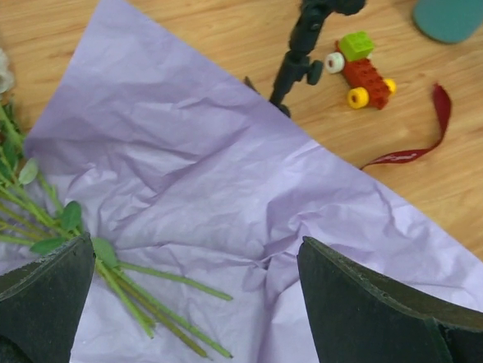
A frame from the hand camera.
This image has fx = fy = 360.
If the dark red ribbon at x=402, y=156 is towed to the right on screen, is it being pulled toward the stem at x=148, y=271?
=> no
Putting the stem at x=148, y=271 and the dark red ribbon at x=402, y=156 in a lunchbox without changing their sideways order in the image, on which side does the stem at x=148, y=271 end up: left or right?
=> left
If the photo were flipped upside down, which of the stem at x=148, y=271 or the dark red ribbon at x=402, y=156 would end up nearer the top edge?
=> the stem
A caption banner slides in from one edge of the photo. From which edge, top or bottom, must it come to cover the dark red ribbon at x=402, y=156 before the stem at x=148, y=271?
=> top
